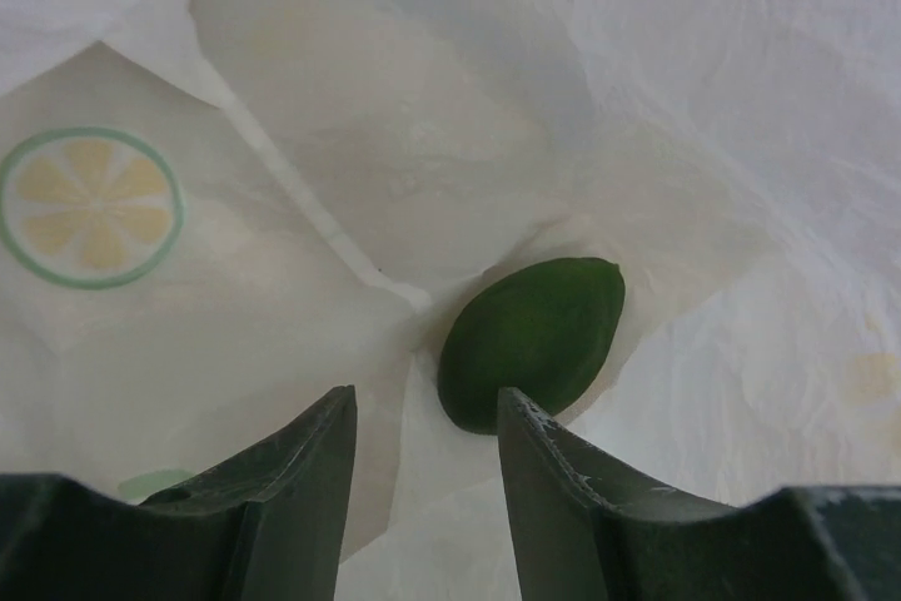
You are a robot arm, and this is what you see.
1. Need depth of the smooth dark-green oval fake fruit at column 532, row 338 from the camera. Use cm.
21.0 cm
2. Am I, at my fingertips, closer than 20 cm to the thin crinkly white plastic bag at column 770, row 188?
Nope
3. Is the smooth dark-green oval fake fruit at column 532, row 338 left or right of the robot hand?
Right
